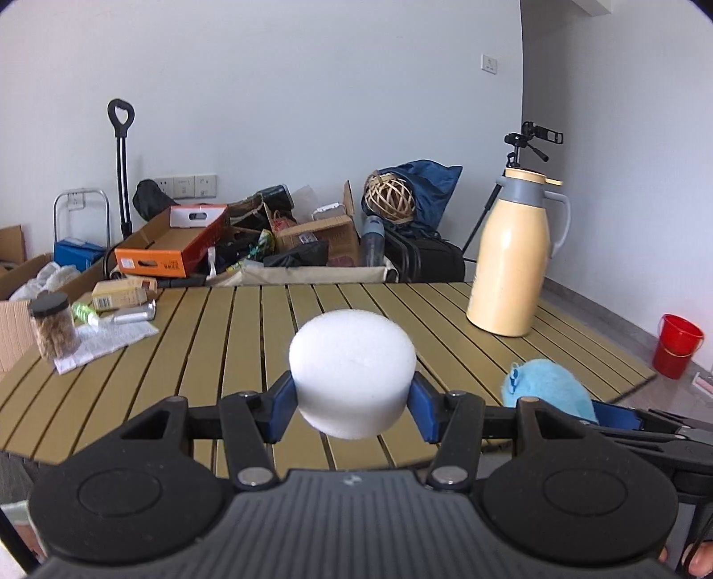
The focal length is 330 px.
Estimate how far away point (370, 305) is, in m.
0.710
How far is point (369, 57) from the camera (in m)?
1.113
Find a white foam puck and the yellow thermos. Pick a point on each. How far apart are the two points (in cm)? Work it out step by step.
White foam puck: pixel (352, 372), depth ≈ 12.9 cm
Yellow thermos: pixel (513, 263), depth ≈ 55.5 cm
Gap across the image ≈ 30.3 cm
Depth gap = 55.5 − 12.9 = 42.6 cm
Distance = √(gap across the image² + depth gap²) = √(30.3² + 42.6²) = 52.3 cm
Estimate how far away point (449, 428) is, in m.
0.080
